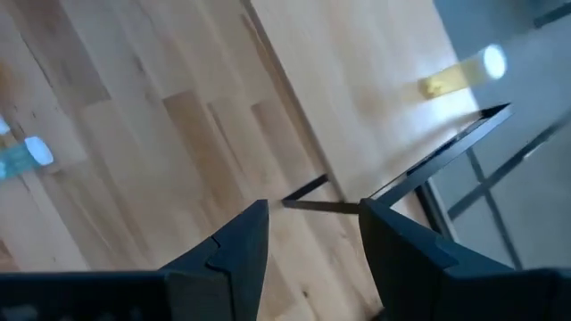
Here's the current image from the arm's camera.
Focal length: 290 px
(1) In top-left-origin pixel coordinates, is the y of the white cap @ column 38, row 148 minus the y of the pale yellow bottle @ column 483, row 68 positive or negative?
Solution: positive
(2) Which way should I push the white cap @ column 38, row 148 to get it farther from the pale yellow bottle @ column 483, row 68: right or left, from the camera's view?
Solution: left
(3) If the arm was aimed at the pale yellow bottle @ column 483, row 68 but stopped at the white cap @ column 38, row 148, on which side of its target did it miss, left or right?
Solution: left
